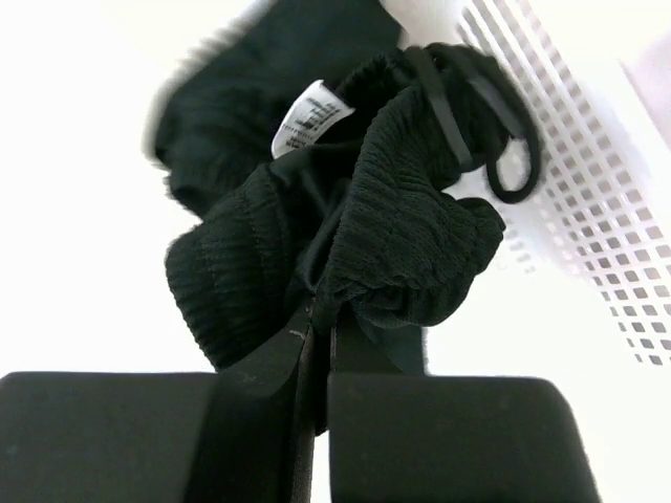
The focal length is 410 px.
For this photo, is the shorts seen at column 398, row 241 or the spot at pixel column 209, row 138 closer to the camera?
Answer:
the shorts seen at column 398, row 241
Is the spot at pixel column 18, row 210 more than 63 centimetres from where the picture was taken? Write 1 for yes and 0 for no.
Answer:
0
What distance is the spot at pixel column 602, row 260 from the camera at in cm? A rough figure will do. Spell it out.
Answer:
twenty-seven centimetres
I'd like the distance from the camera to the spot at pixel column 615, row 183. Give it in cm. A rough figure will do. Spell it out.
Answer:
twenty-three centimetres
